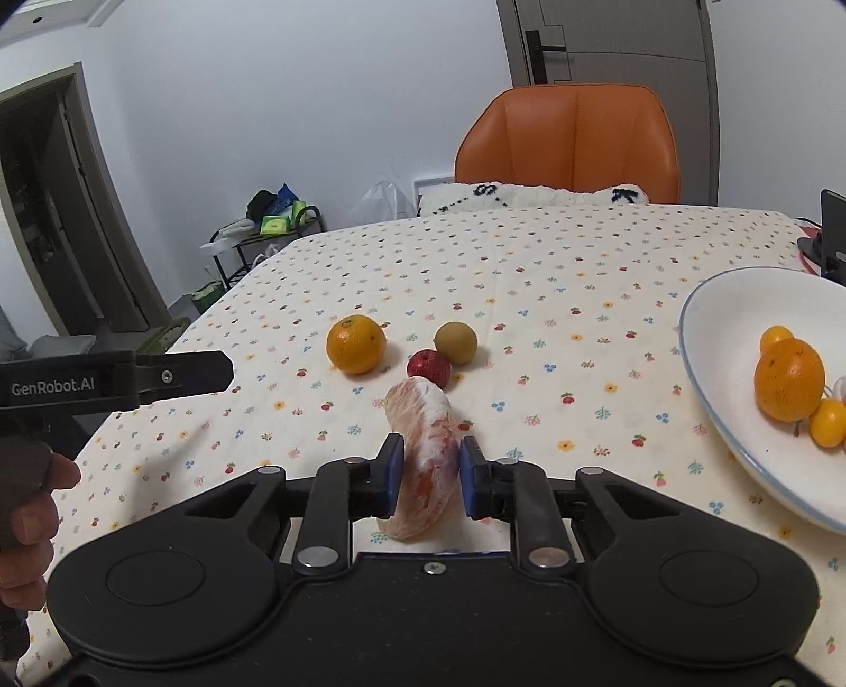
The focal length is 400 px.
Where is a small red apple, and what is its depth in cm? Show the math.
Position in the image: (427, 363)
Endpoints: (410, 359), (450, 374)
Size in the image = sqrt((450 - 410)^2 + (374 - 359)^2) = 43 px
Real size ≈ 2.4 cm
Distance from the camera = focal length * real size / size in the image = 400 * 2.4 / 43 = 22.3 cm
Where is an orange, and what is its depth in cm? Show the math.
Position in the image: (353, 340)
Endpoints: (335, 323), (376, 365)
Size in the image = sqrt((376 - 335)^2 + (365 - 323)^2) = 59 px
Real size ≈ 3.7 cm
Distance from the camera = focal length * real size / size in the image = 400 * 3.7 / 59 = 25.1 cm
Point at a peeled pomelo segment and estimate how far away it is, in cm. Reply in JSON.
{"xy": [418, 411], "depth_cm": 14.6}
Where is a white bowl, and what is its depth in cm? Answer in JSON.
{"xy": [727, 313], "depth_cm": 19.0}
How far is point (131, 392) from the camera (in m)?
0.117
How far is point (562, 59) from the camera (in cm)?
118.1
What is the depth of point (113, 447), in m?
0.236
